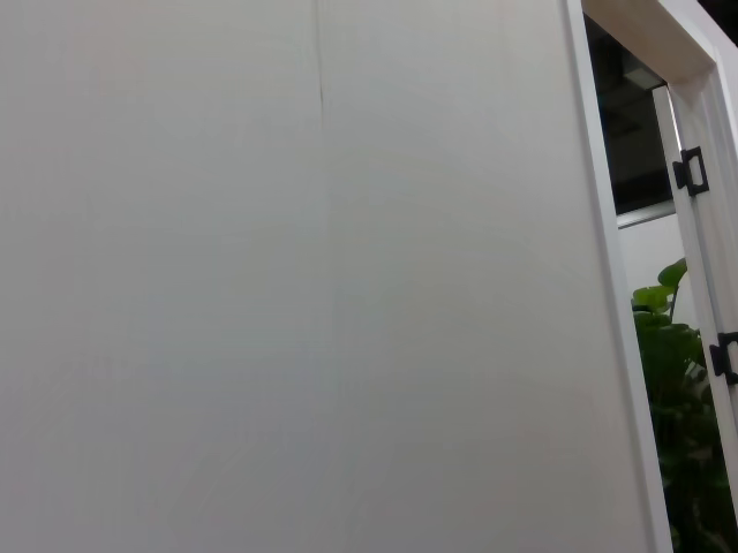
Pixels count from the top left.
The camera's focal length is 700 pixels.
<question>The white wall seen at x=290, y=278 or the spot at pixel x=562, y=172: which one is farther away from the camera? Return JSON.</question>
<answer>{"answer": "spot at pixel x=562, y=172"}</answer>
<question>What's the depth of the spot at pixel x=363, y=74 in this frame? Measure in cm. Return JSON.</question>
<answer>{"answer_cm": 72.5}</answer>
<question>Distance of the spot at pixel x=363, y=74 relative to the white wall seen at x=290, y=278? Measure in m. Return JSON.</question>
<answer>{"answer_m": 0.253}</answer>
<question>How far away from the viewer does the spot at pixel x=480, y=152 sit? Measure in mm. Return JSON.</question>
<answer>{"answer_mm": 862}</answer>
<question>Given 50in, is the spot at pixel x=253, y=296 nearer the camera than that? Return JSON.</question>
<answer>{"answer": true}</answer>
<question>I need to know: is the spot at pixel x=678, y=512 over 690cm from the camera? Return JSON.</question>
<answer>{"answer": false}</answer>
